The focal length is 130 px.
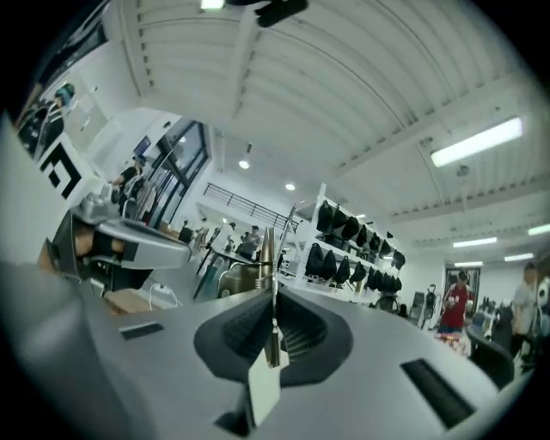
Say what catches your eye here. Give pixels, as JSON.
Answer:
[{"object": "thin blade", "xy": [267, 257]}]

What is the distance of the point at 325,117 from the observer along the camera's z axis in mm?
1347

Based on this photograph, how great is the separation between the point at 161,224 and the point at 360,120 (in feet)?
20.894

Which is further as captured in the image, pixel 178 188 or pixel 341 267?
pixel 178 188

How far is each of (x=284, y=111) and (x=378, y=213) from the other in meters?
2.882

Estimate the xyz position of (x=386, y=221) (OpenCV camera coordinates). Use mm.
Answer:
(2733, -6, 2689)

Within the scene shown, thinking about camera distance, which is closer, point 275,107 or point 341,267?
point 341,267

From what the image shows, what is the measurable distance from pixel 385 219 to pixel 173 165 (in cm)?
667.2

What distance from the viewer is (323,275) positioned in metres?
1.013

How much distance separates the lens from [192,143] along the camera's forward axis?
4162 mm

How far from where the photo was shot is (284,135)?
1838 mm

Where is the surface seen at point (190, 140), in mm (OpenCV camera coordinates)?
(-3320, -3112, 3969)

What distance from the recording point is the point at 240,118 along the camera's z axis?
164.8cm

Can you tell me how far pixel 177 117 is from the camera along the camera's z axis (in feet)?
7.629

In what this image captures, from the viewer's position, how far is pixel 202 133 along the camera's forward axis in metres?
4.468

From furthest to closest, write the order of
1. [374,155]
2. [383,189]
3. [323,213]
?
[383,189] > [374,155] > [323,213]

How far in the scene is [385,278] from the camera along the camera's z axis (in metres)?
1.369

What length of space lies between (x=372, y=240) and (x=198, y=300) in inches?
99.33
